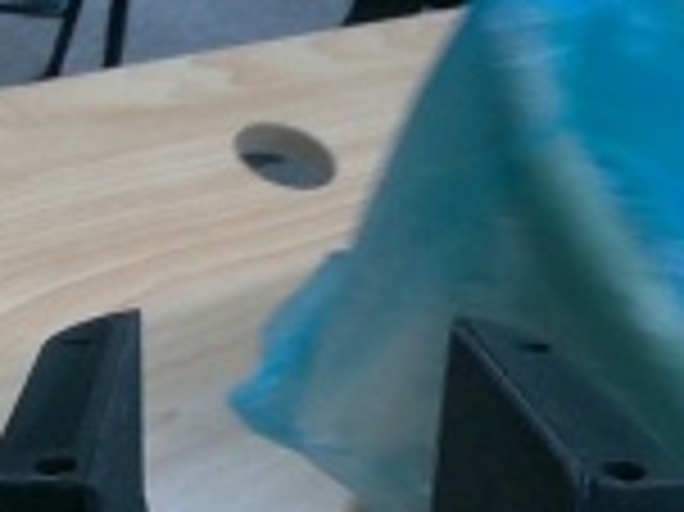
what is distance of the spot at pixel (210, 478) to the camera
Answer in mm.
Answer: 321 millimeters.
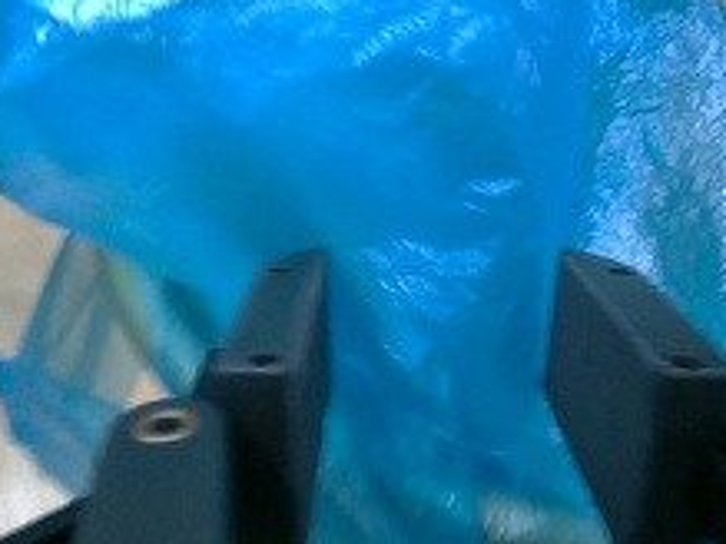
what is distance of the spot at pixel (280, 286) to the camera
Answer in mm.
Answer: 91 millimeters.
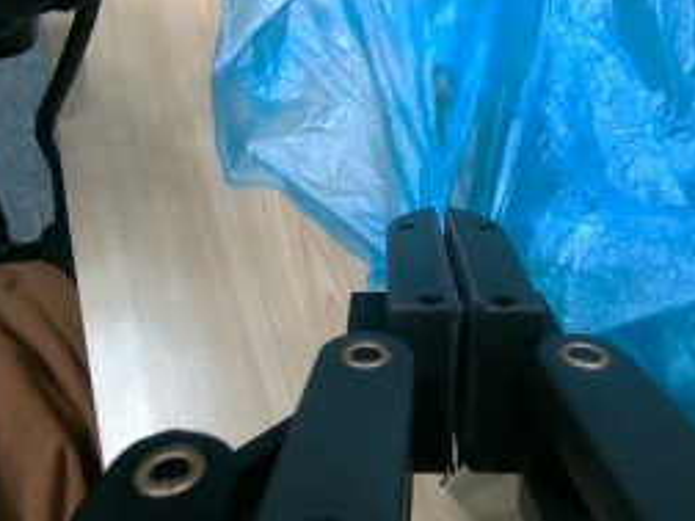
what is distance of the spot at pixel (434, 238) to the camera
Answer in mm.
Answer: 103 millimeters.
